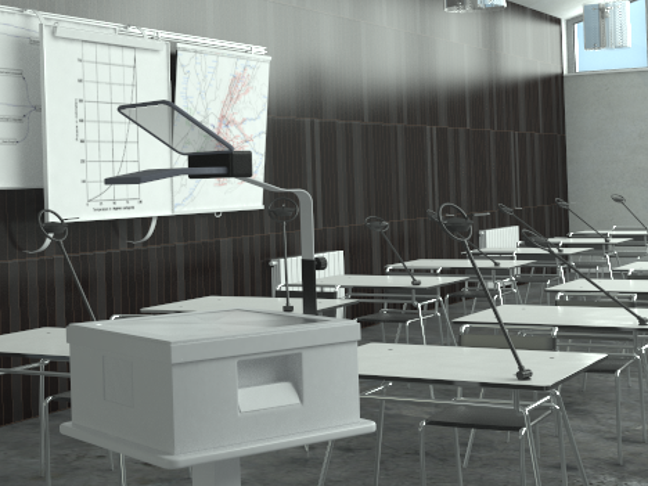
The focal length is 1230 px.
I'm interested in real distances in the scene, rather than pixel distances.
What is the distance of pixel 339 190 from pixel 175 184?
8.30 ft

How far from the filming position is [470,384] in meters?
3.82

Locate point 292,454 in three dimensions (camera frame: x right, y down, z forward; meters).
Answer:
(-0.15, 0.99, 5.81)

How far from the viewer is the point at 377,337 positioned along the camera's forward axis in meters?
9.93

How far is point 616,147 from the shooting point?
51.1 feet

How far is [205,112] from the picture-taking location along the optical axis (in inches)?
318

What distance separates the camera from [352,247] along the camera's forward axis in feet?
33.8

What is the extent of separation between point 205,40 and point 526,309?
3.52 metres

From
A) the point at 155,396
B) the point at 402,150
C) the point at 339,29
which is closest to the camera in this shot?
the point at 155,396

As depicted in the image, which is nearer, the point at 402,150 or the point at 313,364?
the point at 313,364

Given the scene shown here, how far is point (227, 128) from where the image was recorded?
834cm

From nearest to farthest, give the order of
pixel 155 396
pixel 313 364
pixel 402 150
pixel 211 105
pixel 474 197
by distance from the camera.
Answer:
1. pixel 155 396
2. pixel 313 364
3. pixel 211 105
4. pixel 402 150
5. pixel 474 197

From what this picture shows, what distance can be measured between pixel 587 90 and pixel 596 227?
1738 mm

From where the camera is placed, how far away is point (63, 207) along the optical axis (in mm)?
6623

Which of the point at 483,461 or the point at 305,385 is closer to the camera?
the point at 305,385

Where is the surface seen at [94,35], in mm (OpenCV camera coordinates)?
(-1294, -1172, 6823)

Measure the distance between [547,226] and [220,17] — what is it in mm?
7567

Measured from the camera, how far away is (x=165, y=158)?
7.49 m

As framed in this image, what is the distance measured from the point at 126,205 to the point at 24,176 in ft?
2.38

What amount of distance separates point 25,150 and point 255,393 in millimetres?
4055

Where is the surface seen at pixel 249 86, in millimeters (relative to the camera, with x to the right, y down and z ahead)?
(-520, -1097, 8547)

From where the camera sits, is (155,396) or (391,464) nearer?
(155,396)

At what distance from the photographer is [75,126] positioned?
6717mm
